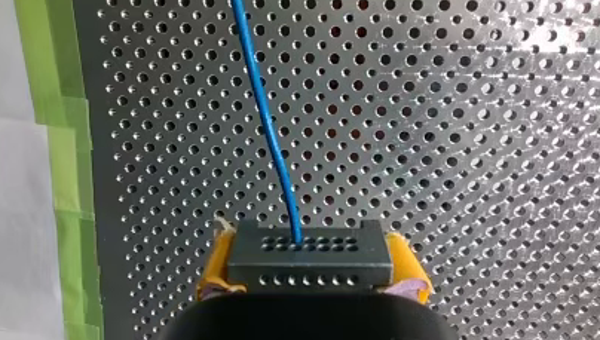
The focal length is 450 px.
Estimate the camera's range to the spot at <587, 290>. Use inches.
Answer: 15.4 inches.
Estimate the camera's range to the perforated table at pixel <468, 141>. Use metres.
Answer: 0.365 metres.
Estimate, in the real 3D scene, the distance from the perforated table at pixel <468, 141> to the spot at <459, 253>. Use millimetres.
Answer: 101 millimetres.
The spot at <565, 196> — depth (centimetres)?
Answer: 36.8 centimetres.
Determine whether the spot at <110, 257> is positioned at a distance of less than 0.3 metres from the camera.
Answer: Nope.
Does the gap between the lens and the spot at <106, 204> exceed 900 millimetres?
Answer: Nope.
